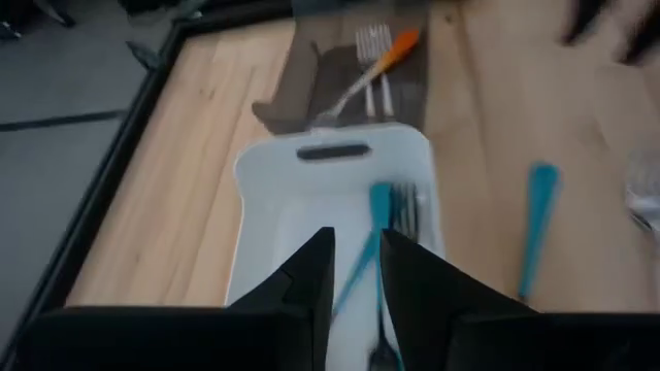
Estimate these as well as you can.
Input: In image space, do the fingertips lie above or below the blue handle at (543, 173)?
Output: below
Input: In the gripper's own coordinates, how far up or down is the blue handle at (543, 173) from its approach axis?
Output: down by 2.3 cm
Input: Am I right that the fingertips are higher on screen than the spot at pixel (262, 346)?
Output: yes
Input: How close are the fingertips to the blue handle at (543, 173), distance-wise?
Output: 22.3 cm
